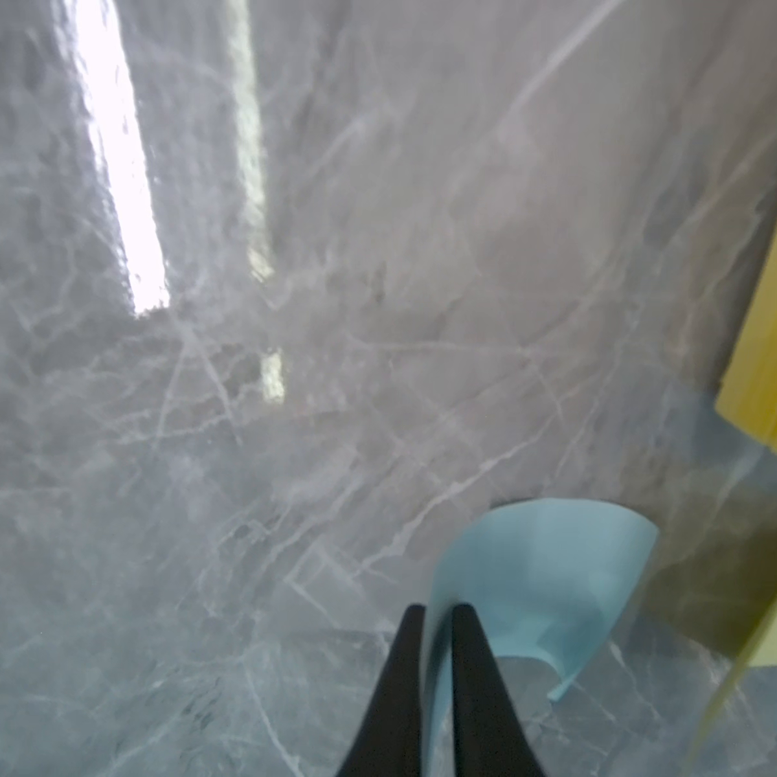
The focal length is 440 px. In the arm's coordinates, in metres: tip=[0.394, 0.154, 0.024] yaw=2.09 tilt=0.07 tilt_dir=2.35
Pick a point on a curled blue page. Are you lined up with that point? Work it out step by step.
Curled blue page: pixel (546, 564)
Spot straight below the gripper: (440, 578)
Gap right in the picture ≈ 0.026 m
Gap up in the picture ≈ 0.003 m
Picture right, in the arm's axes = (cos(yaw), sin(yaw)) = (cos(2.09), sin(2.09)) = (-0.496, 0.868)
Picture up, in the arm's axes = (-sin(yaw), cos(yaw)) = (-0.868, -0.496)
Move = gap right * picture right + gap up * picture up = 0.026 * (-0.496, 0.868) + 0.003 * (-0.868, -0.496) = (-0.015, 0.021) m
New position = tip + move = (0.394, 0.154) + (-0.015, 0.021) = (0.379, 0.175) m
Length of the move = sqrt((-0.015)^2 + 0.021^2) = 0.026 m
Lined up (within 0.02 m)? 0.026 >= 0.02, so no
